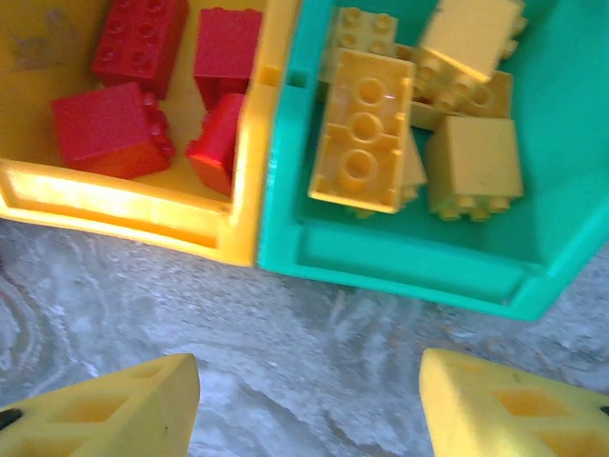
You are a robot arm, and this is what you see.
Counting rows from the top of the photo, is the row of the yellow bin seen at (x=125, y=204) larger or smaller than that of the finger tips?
Smaller.
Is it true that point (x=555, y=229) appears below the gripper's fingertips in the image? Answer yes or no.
No.
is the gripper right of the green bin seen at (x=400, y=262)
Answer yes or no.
No.
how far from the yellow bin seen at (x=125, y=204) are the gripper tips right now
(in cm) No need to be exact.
10 cm.
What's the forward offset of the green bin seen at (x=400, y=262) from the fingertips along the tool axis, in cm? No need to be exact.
6 cm.
